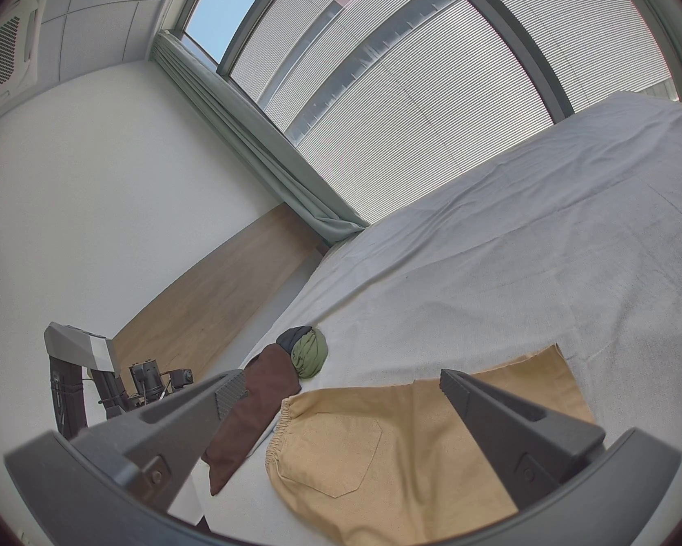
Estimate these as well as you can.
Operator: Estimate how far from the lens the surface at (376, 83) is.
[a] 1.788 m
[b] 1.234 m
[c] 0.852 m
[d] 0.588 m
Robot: c
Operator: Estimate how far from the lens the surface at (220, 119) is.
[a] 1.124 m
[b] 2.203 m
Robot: a
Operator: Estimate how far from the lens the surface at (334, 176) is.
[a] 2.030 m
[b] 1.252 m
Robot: b
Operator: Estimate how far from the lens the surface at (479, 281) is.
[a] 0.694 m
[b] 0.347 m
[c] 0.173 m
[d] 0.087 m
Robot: b
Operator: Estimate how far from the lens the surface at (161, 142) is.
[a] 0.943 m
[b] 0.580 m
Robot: a
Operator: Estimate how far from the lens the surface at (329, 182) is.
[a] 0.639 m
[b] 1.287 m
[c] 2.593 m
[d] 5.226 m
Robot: b
